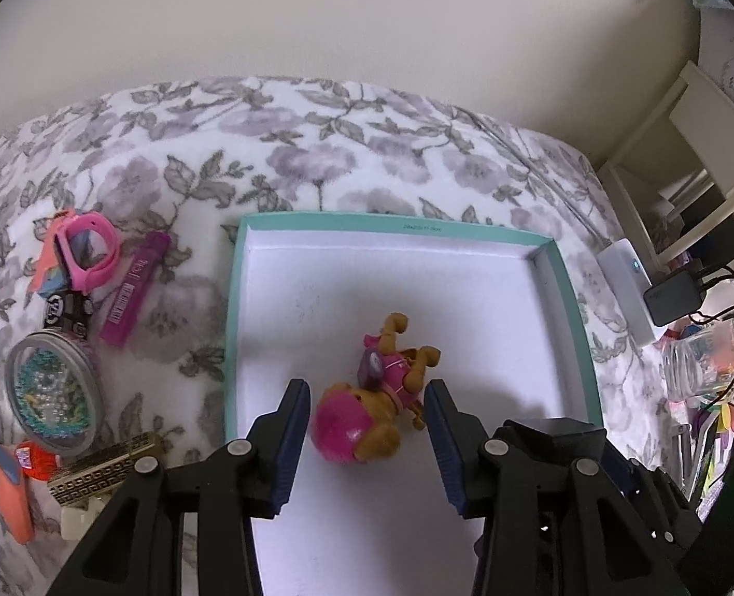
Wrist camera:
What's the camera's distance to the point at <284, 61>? 28cm
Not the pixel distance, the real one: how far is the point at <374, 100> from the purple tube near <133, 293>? 29cm
